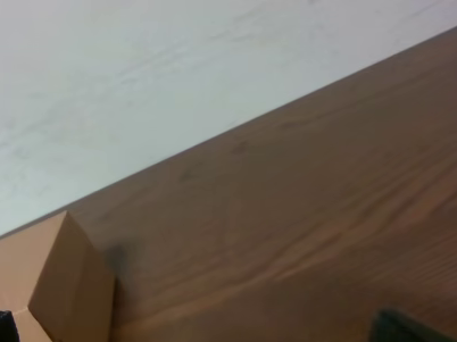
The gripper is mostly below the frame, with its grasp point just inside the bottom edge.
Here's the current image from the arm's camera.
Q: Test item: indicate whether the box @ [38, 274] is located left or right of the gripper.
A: left
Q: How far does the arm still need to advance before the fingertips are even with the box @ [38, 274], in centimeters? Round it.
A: 16cm
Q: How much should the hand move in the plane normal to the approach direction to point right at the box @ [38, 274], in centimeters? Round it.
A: left 12cm, down 10cm
